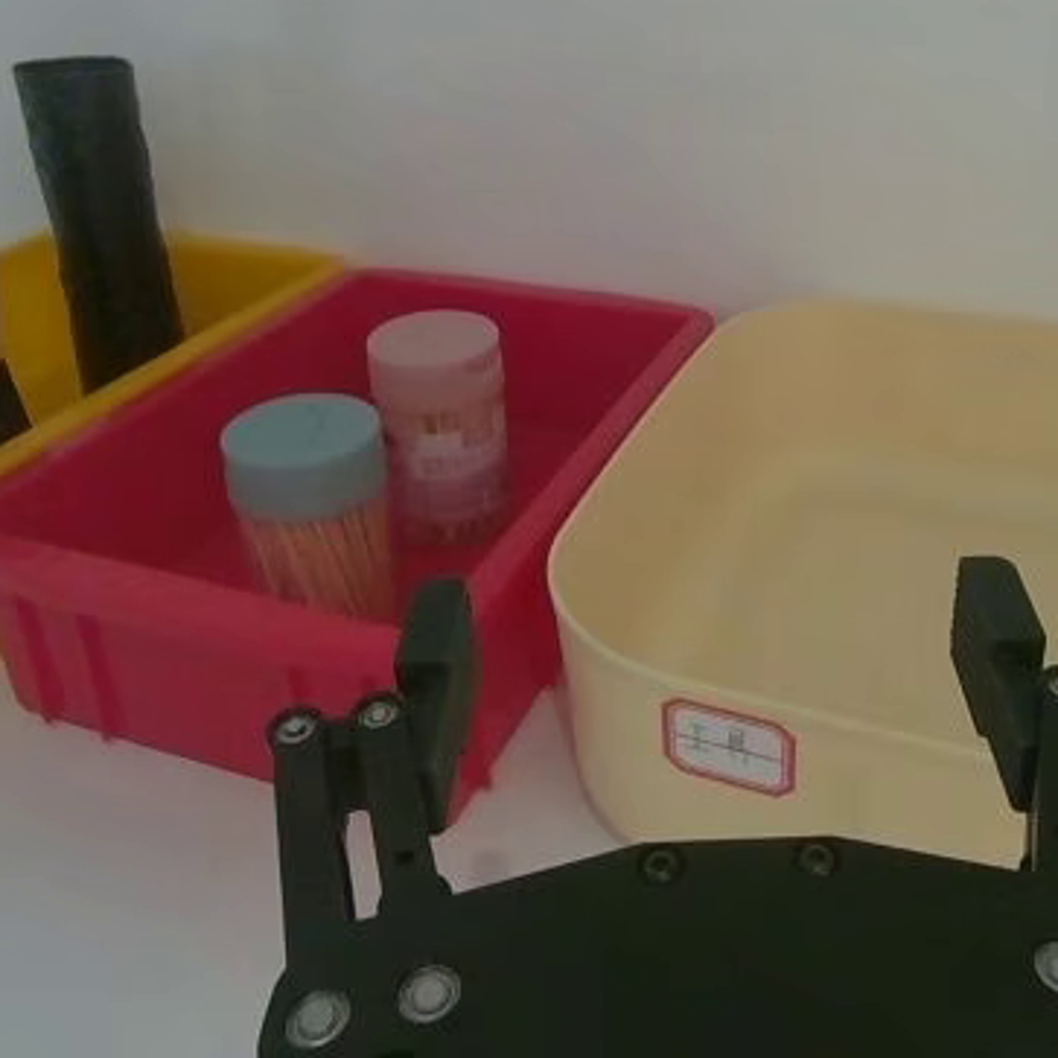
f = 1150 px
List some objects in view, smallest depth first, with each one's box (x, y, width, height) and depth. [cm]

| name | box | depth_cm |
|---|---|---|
| jar with pink lid | [367, 312, 140, 233] | 41.0 |
| black cylindrical object | [15, 55, 169, 336] | 46.7 |

